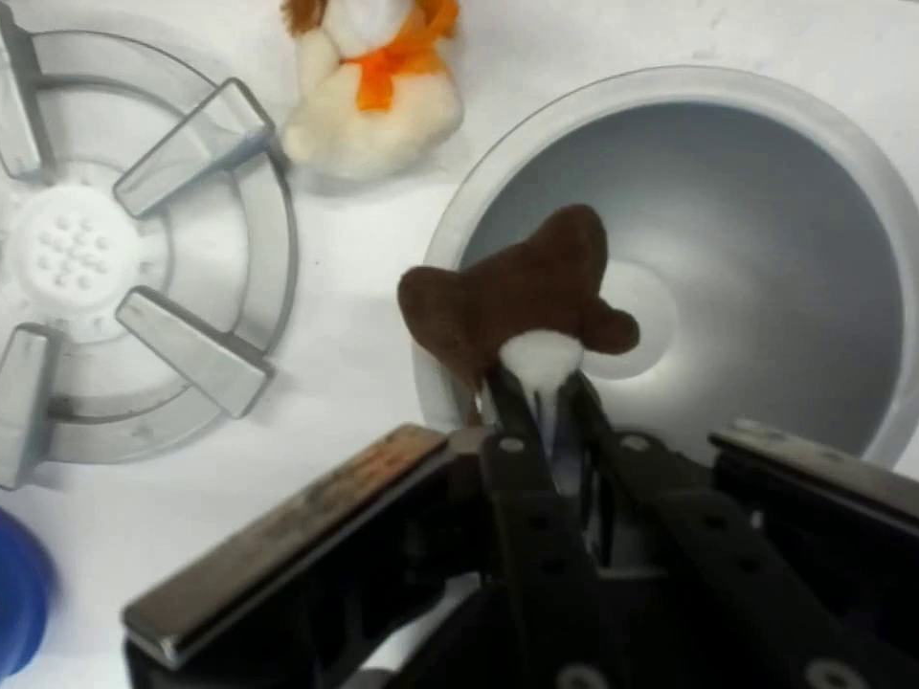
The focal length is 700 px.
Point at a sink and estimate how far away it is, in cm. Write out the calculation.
Position in the image: (789, 239)
Edges: (540, 109), (916, 425)
Span in the image = √((916 − 540)² + (425 − 109)²) = 491 px
Physical span ≈ 14.8 cm
Distance = focal length × physical span ÷ span in the image = 700 × 14.8 ÷ 491 = 21.1 cm
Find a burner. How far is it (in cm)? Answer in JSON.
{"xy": [72, 249], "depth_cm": 21.4}
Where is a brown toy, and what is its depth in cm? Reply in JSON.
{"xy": [520, 286], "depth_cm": 17.4}
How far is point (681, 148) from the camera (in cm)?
23.1
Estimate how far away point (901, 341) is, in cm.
20.8
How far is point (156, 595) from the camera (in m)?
0.091
